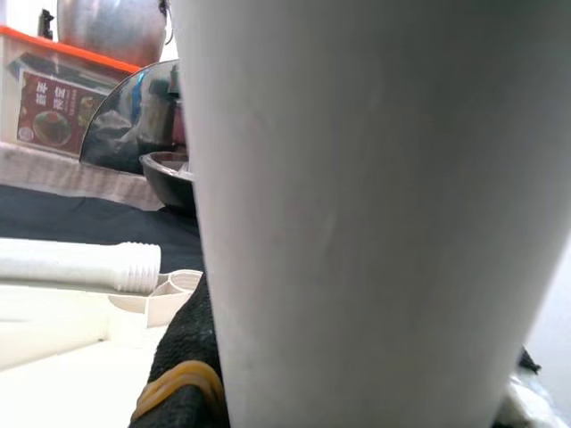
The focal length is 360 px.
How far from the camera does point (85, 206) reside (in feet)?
1.815

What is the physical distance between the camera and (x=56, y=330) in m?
0.248

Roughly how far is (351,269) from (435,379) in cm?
2.5

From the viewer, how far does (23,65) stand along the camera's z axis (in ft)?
2.727

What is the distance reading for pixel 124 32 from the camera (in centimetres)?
89.8

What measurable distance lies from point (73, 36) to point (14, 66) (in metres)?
0.151

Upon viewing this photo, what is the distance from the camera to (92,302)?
0.879 feet

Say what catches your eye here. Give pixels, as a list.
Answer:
- dark rounded pot [169,175]

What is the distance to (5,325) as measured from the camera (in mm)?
240

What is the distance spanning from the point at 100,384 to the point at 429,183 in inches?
9.77

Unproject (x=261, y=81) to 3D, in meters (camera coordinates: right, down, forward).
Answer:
(-0.003, -0.017, 0.048)

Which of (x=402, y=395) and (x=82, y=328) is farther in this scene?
(x=82, y=328)

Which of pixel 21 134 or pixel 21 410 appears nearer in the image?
pixel 21 410

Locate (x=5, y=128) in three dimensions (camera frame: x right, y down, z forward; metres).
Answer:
(-0.673, -0.195, 0.864)

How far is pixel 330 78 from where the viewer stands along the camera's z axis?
45mm

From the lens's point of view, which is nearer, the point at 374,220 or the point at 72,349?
the point at 374,220

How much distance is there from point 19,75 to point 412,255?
41.72 inches

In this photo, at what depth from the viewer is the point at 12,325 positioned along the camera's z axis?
0.241 meters
